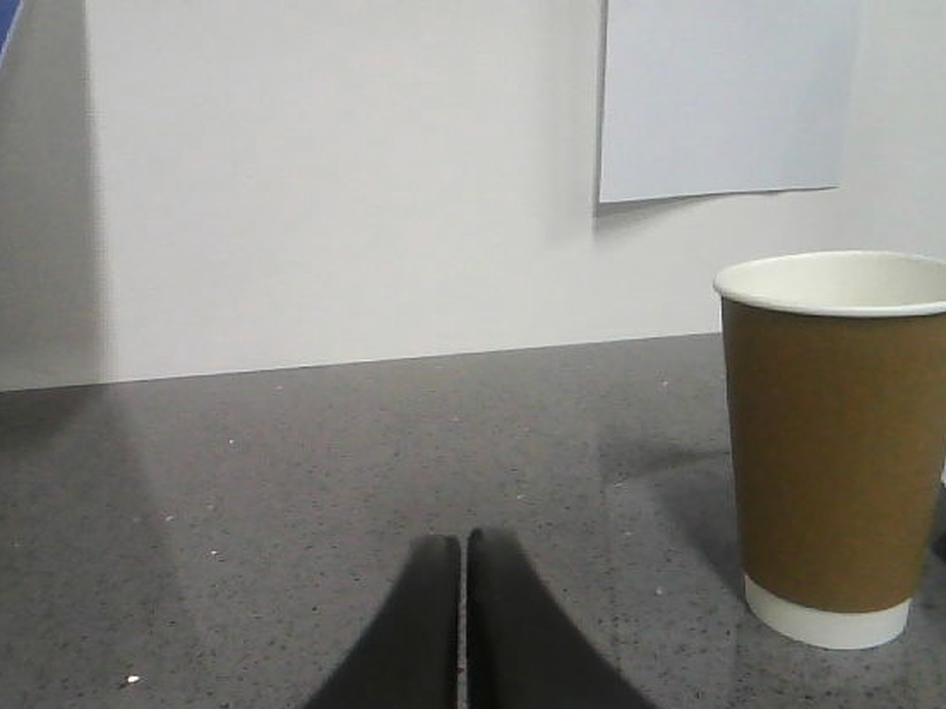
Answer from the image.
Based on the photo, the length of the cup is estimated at 152 millimetres.
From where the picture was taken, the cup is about 283 millimetres away.
